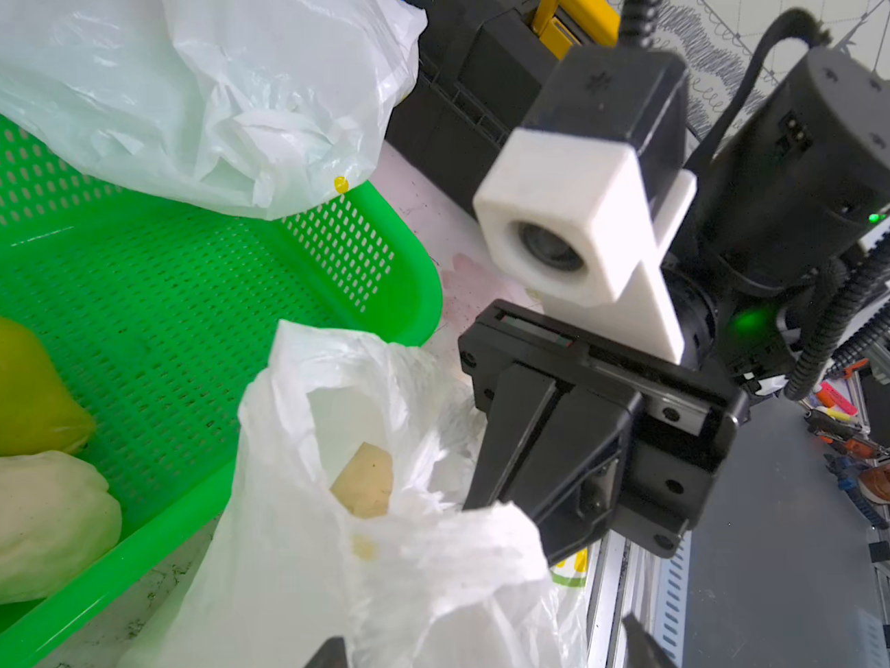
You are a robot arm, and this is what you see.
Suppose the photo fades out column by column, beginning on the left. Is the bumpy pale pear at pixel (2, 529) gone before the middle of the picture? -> Yes
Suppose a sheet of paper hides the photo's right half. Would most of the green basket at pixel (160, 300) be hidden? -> No
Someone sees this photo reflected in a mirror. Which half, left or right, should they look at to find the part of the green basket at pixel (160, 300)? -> Right
